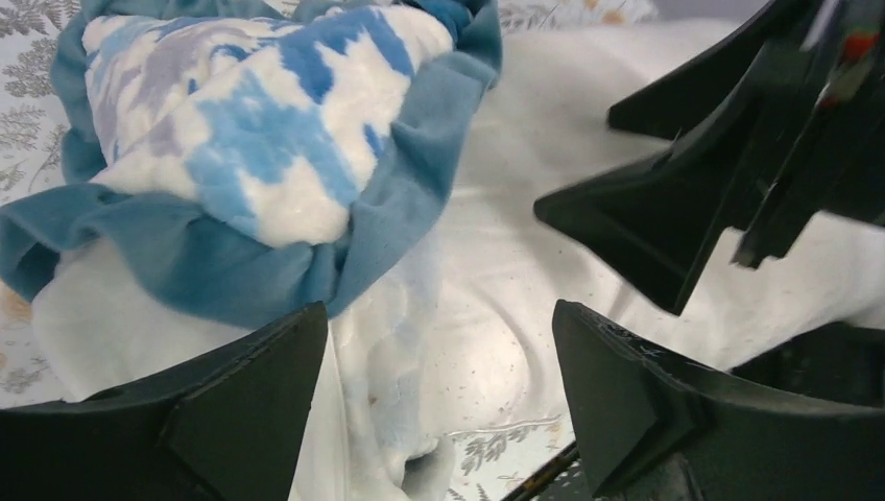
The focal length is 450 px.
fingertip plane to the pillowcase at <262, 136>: 0.069 metres
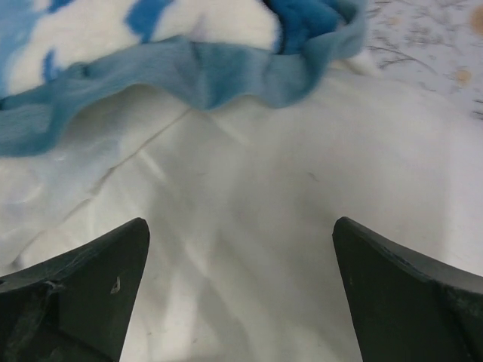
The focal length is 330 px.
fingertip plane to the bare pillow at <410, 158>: 0.032 metres
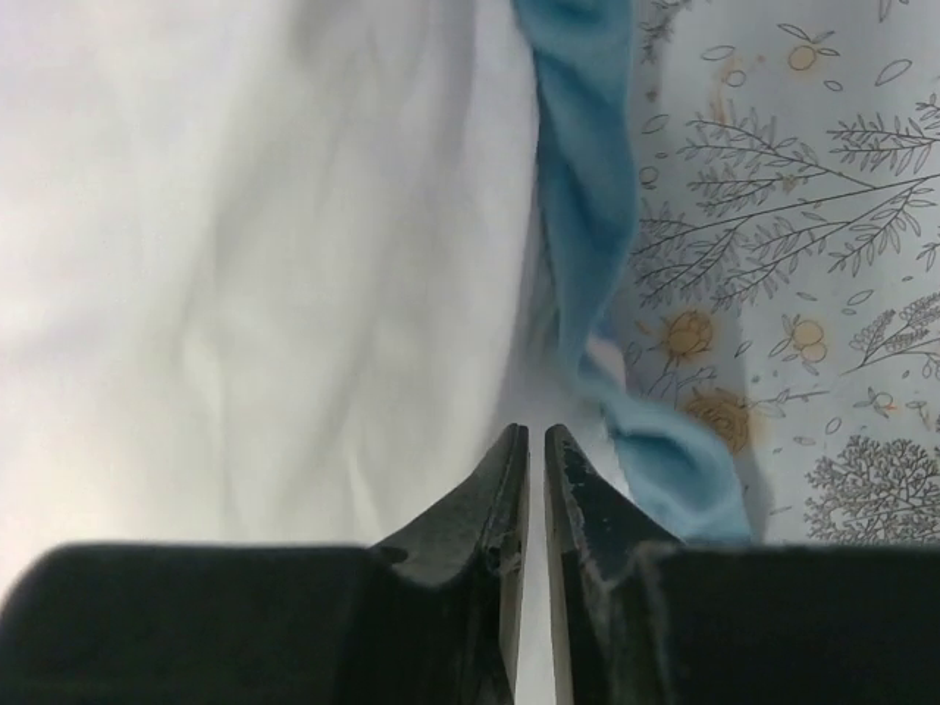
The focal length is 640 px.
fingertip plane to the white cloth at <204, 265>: 0.111 metres
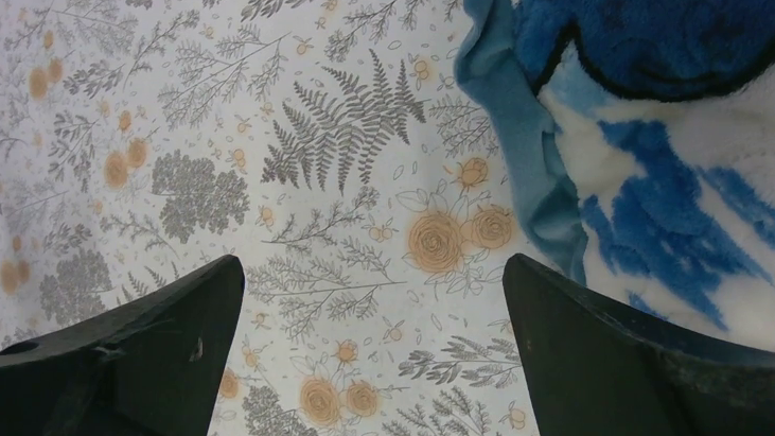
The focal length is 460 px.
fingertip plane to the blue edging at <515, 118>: 0.084 metres
